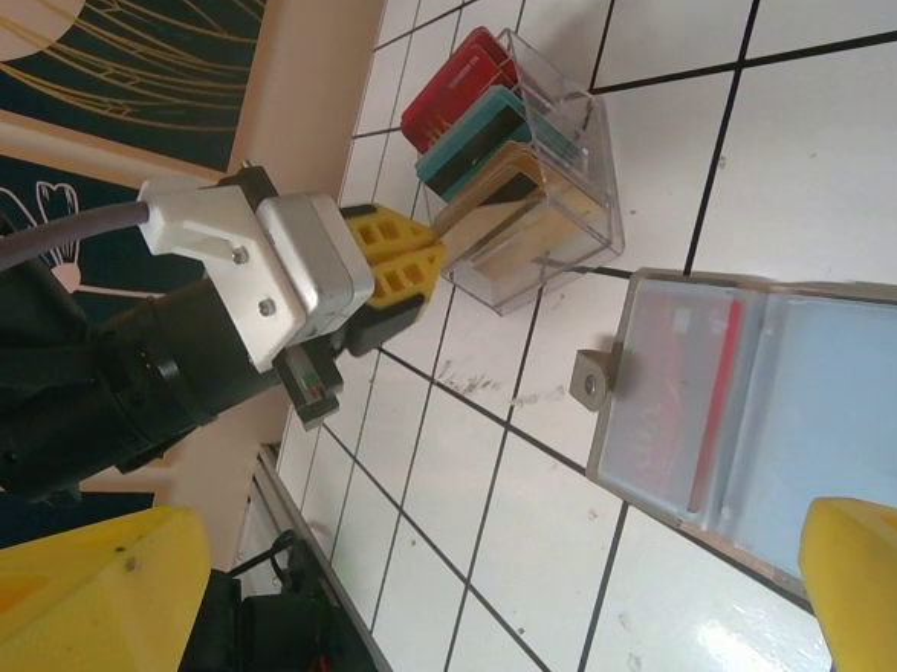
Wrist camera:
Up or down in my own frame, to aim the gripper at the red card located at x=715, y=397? Down
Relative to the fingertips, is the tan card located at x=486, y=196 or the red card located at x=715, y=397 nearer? The red card
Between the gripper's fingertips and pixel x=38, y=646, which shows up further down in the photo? Pixel x=38, y=646
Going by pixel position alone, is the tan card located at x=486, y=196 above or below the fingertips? Above
